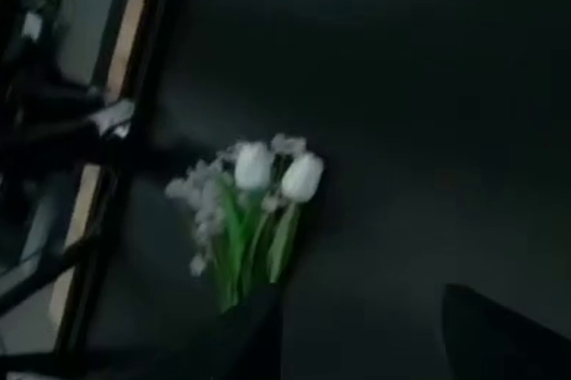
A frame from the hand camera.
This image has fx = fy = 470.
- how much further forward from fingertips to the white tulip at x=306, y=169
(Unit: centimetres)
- Still 34.4 cm.
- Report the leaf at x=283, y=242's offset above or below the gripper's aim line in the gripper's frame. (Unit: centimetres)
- Move the gripper 13.0 cm down.
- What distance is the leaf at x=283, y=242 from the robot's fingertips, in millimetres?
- About 365 mm.
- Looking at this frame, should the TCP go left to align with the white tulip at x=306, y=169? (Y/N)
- Y
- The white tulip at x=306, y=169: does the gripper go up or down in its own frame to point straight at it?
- Move the gripper down.
